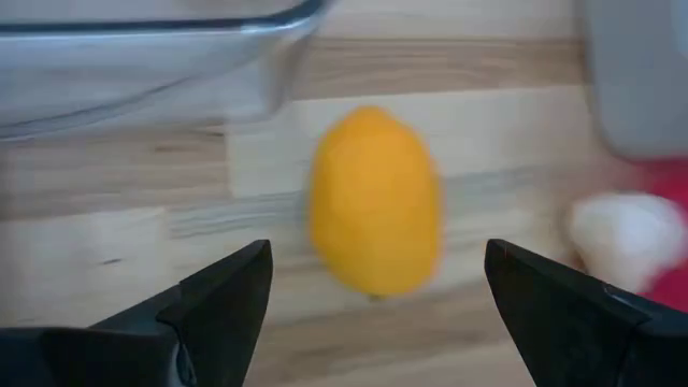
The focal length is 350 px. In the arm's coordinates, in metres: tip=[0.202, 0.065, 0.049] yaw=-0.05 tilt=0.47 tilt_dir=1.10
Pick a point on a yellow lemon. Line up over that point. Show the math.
Yellow lemon: pixel (374, 199)
Spot straight below the gripper: (367, 254)
Error right in the image ≈ 0.002 m
Error up in the image ≈ 0.019 m
Image right, in the arm's axes = (cos(yaw), sin(yaw)) = (cos(-0.05), sin(-0.05)) = (0.999, -0.050)
Image up, in the arm's axes = (-sin(yaw), cos(yaw)) = (0.050, 0.999)
Move = error right × image right + error up × image up = 0.002 × (0.999, -0.050) + 0.019 × (0.050, 0.999) = (0.003, 0.019) m
Target = tip + move = (0.202, 0.065) + (0.003, 0.019) = (0.205, 0.084) m
Distance to move = √(0.003² + 0.019²) = 0.019 m
Already lined up (within 0.02 m)? 0.019 < 0.02, so yes
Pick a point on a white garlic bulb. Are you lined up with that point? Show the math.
White garlic bulb: pixel (622, 237)
Spot straight below the gripper: (367, 254)
Error right in the image ≈ 0.121 m
Error up in the image ≈ 0.005 m
Image right, in the arm's axes = (cos(yaw), sin(yaw)) = (cos(-0.05), sin(-0.05)) = (0.999, -0.050)
Image up, in the arm's axes = (-sin(yaw), cos(yaw)) = (0.050, 0.999)
Move = error right × image right + error up × image up = 0.121 × (0.999, -0.050) + 0.005 × (0.050, 0.999) = (0.121, -0.001) m
Target = tip + move = (0.202, 0.065) + (0.121, -0.001) = (0.323, 0.064) m
Distance to move = √(0.121² + (-0.001)²) = 0.121 m
Lined up (within 0.02 m)? 0.121 ≥ 0.02, so no
